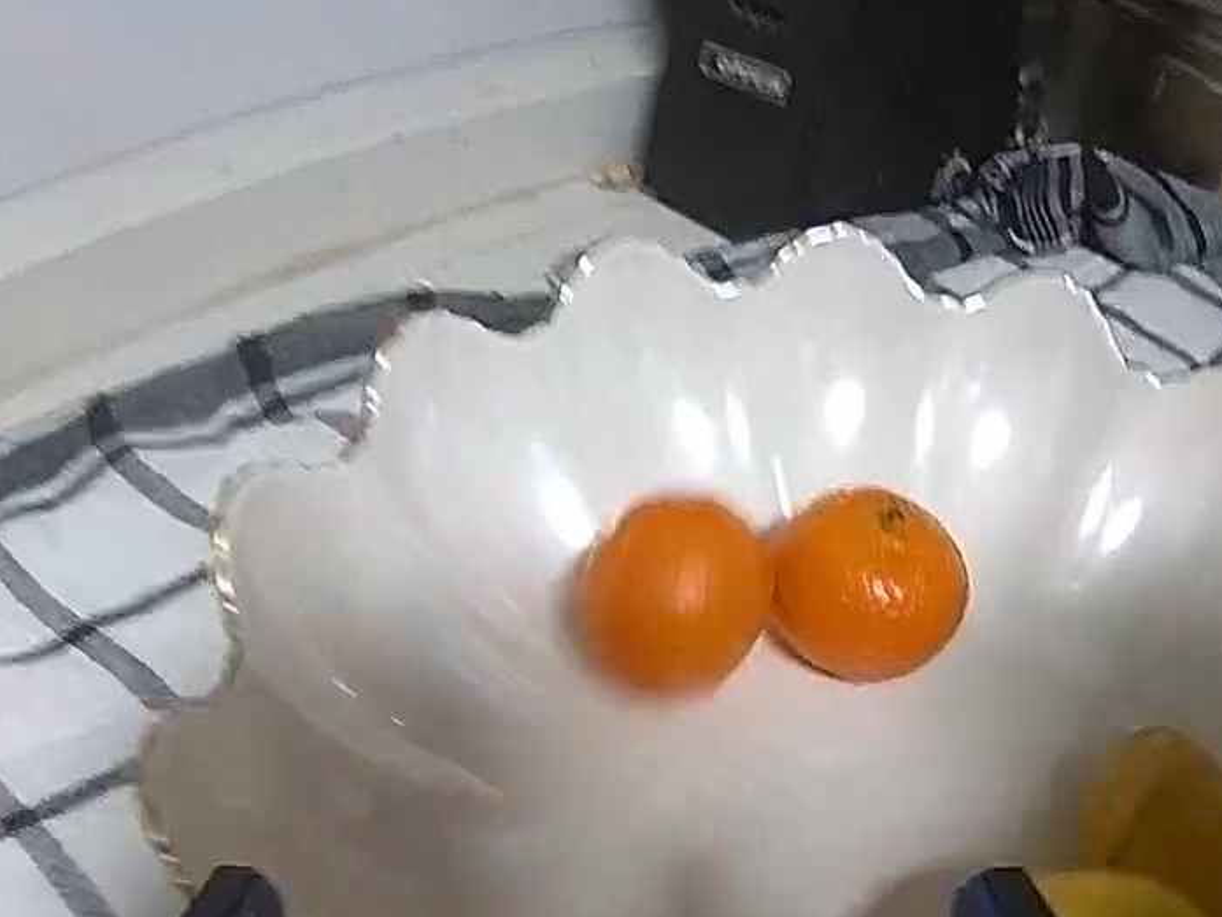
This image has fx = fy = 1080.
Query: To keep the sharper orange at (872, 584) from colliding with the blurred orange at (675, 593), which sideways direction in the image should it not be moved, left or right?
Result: Left
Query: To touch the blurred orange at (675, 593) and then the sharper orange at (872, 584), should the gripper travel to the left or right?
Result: Right
